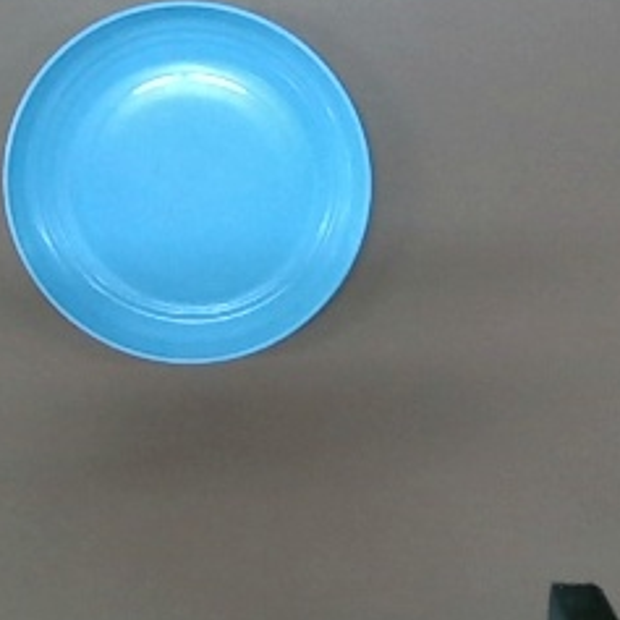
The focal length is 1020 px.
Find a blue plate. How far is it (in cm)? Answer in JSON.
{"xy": [189, 171], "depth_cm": 56.6}
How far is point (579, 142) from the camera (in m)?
0.58
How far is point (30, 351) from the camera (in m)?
0.58
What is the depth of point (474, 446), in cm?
60.9
